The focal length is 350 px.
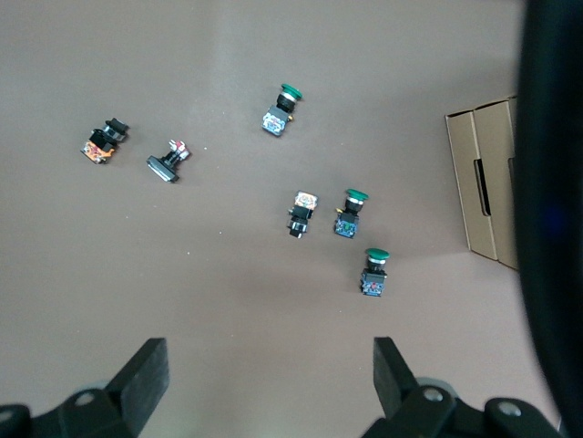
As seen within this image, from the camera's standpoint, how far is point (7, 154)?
23.01 inches

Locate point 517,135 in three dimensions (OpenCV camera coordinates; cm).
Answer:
(26.8, -10.2, 41.8)

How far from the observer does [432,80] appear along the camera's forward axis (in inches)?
22.84

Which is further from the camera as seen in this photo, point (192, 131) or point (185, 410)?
point (185, 410)

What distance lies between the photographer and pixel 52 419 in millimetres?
102

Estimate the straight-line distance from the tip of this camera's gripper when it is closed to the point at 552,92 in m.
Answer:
0.39

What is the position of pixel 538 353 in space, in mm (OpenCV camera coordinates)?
(265, 144, 377)

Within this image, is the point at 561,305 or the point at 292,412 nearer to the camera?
the point at 561,305

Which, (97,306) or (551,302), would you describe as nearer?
(551,302)

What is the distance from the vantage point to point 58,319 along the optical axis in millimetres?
627

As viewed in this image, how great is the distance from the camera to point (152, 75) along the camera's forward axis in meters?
0.57

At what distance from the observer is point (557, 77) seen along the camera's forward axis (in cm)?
35.8

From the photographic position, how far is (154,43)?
56.4 centimetres

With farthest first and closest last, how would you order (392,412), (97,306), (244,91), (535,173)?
1. (97,306)
2. (244,91)
3. (535,173)
4. (392,412)

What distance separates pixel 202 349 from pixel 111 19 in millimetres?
575

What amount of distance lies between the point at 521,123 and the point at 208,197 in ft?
1.51

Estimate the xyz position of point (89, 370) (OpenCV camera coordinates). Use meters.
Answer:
(-0.375, 0.276, 0.642)

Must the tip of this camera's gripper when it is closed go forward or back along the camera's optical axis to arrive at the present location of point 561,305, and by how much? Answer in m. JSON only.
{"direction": "forward", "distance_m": 0.176}

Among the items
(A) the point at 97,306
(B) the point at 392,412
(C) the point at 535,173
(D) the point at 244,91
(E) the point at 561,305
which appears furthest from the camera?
(A) the point at 97,306

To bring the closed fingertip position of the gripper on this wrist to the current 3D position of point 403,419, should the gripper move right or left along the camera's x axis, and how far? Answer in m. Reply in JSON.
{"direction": "right", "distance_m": 0.040}

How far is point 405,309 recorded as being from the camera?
0.64m

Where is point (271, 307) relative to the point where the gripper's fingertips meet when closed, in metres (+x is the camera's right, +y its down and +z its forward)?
(-0.028, 0.097, 0.467)

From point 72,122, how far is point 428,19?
608 millimetres

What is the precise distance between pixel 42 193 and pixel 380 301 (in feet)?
2.02

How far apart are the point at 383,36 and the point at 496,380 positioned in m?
0.65

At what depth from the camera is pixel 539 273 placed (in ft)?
1.21

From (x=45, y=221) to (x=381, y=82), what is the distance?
2.024ft
